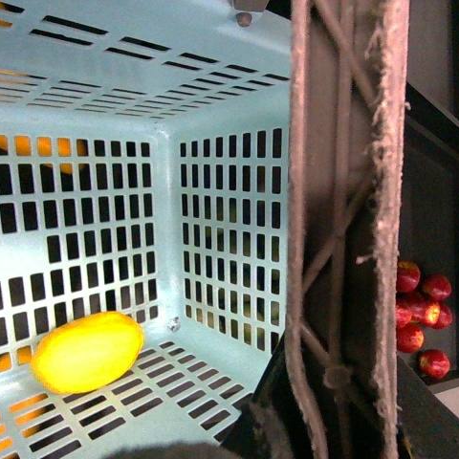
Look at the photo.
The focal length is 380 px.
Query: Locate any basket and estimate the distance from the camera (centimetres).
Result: <222, 238>, 32.7 cm
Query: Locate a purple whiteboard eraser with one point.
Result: not visible
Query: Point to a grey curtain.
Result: not in this picture
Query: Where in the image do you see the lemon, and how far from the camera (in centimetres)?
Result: <88, 353>, 28.7 cm
